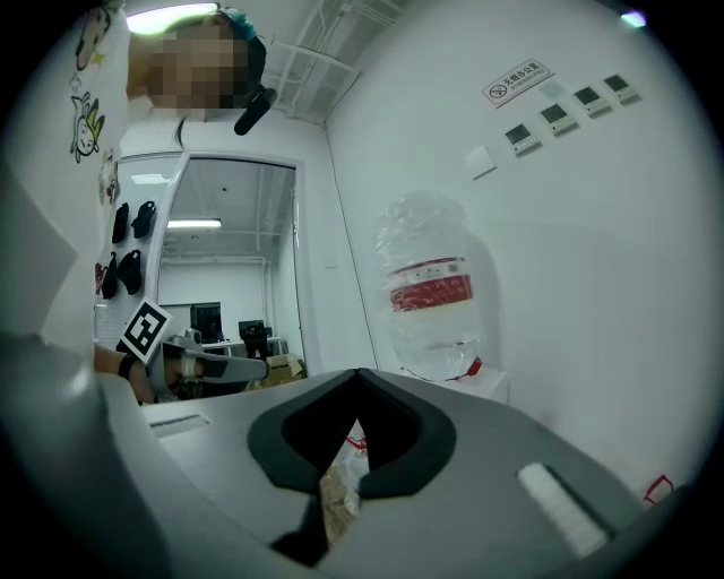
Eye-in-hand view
<question>Find the distance between the bottle and the camera. (in meters) Tell me briefly.</question>
<answer>About 0.353 metres.</answer>
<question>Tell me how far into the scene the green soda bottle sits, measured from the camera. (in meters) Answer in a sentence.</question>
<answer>I can't find the green soda bottle in this picture.</answer>
